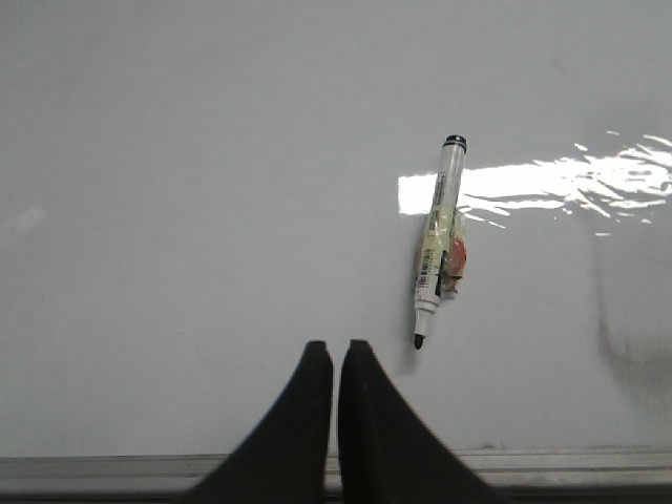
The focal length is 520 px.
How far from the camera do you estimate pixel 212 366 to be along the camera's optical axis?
12.16 inches

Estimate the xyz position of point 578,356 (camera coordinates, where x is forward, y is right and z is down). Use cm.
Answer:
(29.7, 13.7, 7.1)

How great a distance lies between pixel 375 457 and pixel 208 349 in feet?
0.849

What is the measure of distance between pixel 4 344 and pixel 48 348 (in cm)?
2.9

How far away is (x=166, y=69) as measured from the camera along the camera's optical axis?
406 millimetres

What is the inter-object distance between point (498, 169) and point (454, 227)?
6.2 cm

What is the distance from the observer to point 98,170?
0.372 metres

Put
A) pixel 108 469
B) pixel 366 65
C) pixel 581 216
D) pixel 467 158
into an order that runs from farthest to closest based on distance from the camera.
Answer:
pixel 366 65 → pixel 467 158 → pixel 581 216 → pixel 108 469

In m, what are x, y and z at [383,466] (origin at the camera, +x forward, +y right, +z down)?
(0.069, 0.006, 0.031)

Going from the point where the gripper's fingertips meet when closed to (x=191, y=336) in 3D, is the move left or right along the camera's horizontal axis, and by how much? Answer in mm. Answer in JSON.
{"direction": "left", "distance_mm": 88}

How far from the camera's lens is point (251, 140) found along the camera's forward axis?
37.4 centimetres

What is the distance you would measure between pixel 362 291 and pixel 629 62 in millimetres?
258

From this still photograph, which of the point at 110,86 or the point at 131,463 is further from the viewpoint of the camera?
the point at 110,86

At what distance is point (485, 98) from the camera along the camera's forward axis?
375 mm

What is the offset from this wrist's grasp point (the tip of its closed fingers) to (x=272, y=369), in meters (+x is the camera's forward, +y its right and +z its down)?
(0.189, -0.037, 0.048)

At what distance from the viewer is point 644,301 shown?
1.009 ft

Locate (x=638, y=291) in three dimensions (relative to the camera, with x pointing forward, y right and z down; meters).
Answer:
(0.310, 0.179, 0.036)

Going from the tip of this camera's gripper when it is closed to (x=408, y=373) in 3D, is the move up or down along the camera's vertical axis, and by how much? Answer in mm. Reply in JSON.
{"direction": "down", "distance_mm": 49}

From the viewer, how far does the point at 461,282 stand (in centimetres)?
32.0

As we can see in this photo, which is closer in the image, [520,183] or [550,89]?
[520,183]

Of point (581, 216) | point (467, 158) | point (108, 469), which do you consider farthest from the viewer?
point (467, 158)

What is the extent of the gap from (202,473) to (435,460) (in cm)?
24.8

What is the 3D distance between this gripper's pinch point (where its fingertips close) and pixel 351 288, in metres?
0.207

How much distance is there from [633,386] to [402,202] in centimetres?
16.9

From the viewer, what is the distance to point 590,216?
33.2 centimetres

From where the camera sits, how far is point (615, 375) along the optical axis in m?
0.292

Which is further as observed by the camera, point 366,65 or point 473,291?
point 366,65
